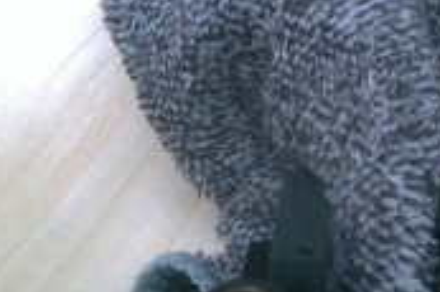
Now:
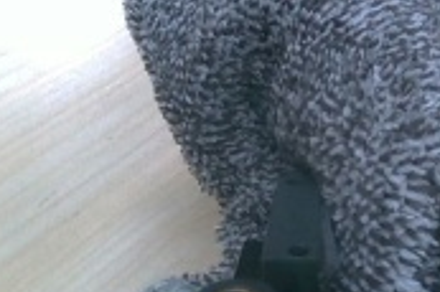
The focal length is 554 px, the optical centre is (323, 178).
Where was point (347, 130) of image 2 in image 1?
moved
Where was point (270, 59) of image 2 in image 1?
moved
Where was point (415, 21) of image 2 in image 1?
moved
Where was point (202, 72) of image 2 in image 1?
moved
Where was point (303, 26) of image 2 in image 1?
moved
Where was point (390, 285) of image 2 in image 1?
moved
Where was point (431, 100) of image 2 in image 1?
moved
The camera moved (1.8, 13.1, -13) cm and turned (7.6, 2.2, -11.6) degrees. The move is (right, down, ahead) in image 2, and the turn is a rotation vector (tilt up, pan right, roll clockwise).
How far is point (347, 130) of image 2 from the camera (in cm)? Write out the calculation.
Same point in image 1: it moved, so can't triangulate
Depth by eye ≈ 7.8 cm
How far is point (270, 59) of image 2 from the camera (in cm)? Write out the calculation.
Same point in image 1: it moved, so can't triangulate
Depth by eye ≈ 8.8 cm
